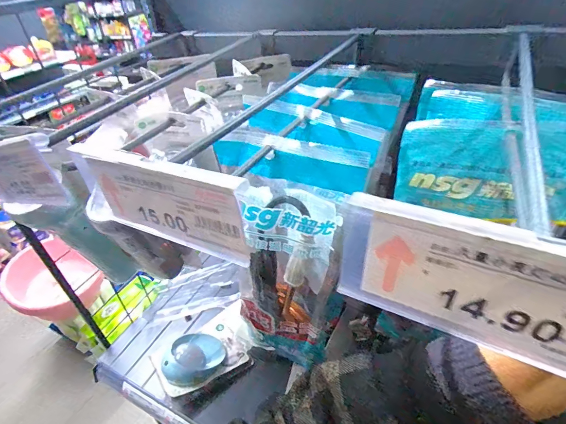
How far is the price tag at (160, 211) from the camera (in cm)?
16.2
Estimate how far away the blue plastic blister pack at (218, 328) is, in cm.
55.4
